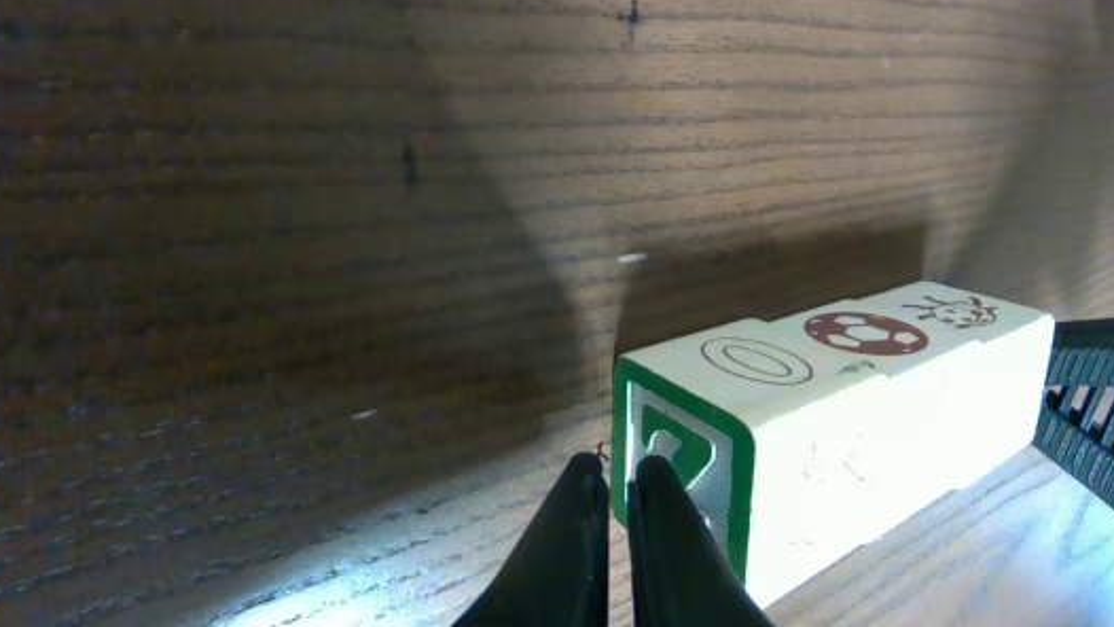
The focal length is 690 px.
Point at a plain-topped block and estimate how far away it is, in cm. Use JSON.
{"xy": [829, 414], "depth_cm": 9.7}
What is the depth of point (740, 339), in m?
0.12
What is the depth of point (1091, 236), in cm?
22.7
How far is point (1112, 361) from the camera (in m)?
0.14
